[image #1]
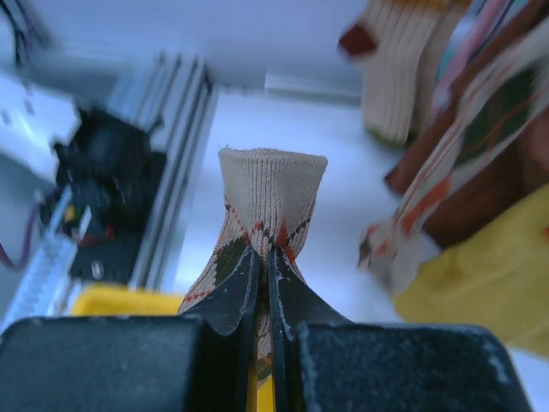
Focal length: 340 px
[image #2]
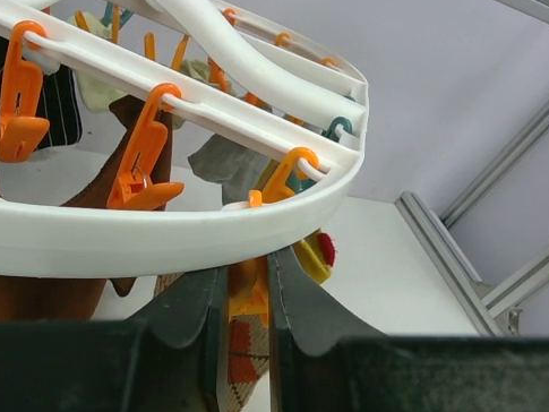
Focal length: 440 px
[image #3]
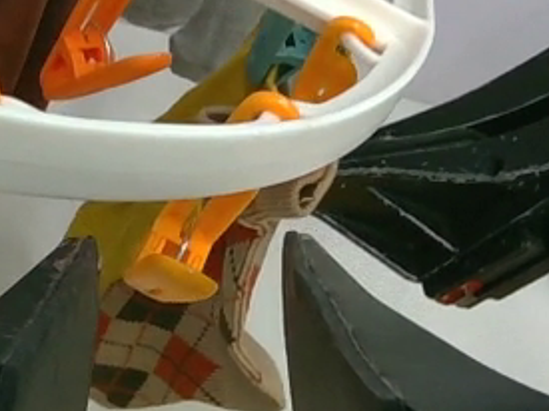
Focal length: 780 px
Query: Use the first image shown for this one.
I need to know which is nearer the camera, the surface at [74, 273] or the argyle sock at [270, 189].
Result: The argyle sock at [270, 189].
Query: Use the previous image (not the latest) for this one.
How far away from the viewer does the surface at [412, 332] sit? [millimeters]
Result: 736mm.
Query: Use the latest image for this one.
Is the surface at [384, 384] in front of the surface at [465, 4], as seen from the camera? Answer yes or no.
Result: Yes.
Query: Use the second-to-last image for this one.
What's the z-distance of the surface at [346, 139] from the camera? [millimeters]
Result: 199mm.
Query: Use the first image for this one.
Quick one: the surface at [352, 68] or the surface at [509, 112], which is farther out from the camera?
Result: The surface at [352, 68].
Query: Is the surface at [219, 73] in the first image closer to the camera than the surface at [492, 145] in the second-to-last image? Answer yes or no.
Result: Yes.
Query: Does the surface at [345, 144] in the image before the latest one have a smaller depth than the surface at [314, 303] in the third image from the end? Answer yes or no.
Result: No.
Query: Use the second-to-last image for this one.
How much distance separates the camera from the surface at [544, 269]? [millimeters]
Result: 759mm.
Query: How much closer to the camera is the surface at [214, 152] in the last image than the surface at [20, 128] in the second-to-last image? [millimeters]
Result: 40mm.
